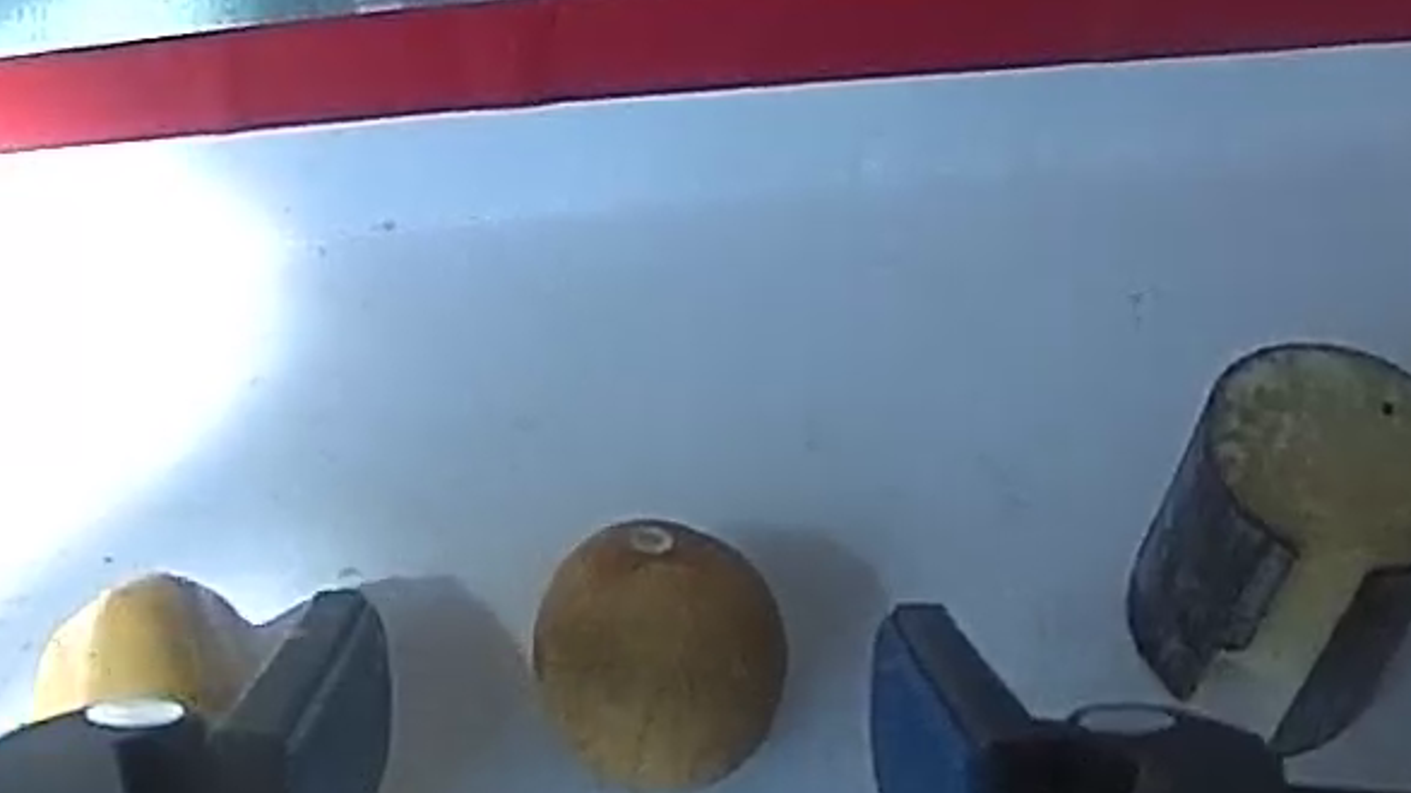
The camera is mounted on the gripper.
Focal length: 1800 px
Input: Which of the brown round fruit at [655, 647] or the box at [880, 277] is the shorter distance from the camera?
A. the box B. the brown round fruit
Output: B
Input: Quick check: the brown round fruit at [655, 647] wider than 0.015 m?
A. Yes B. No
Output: A
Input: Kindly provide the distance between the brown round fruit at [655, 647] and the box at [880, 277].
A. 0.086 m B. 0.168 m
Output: A
